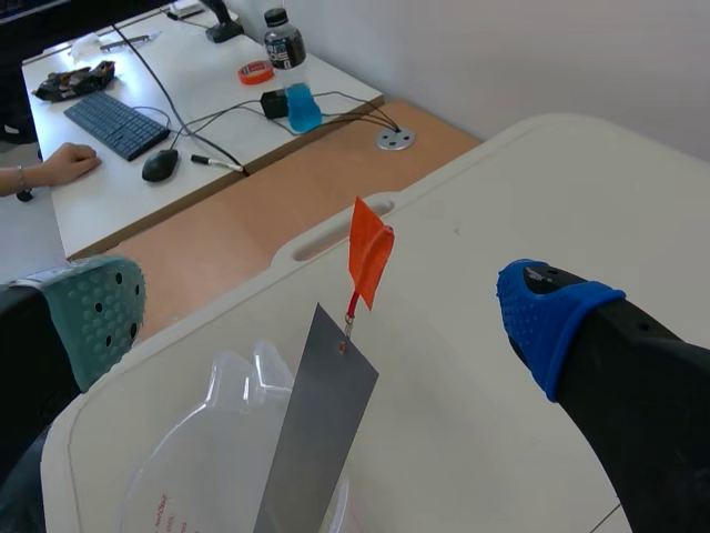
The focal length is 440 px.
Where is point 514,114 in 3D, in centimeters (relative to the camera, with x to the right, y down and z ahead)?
(24.1, -23.5, 68.2)

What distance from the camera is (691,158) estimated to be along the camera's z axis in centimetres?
36.3

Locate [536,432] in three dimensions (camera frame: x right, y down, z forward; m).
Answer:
(0.101, 0.097, 0.249)

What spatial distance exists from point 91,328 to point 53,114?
138.6cm

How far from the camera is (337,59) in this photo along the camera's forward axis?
106.0 centimetres

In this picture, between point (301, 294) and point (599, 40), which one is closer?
point (301, 294)

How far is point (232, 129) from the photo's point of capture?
3.079ft

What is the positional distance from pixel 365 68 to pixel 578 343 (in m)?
1.003

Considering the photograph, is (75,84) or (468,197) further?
(75,84)

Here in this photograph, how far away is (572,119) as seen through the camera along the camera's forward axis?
42.4cm

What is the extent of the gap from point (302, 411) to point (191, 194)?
2.400ft

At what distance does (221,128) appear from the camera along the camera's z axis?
94.7 centimetres

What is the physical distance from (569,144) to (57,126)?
1.235 m

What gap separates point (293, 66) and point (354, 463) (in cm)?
73.2

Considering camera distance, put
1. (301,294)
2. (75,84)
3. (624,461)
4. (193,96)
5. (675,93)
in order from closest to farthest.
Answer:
1. (624,461)
2. (301,294)
3. (675,93)
4. (193,96)
5. (75,84)

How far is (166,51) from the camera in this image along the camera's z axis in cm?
130.9

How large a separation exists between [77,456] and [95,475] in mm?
23

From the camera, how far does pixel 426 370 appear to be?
0.937 feet

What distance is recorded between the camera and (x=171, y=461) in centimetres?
19.3

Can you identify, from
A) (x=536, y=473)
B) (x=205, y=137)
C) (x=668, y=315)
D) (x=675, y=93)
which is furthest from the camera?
(x=205, y=137)

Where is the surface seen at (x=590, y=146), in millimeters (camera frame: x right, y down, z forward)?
(210, -108, 395)

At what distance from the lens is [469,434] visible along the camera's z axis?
10.04 inches

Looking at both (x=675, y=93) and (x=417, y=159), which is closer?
(x=675, y=93)
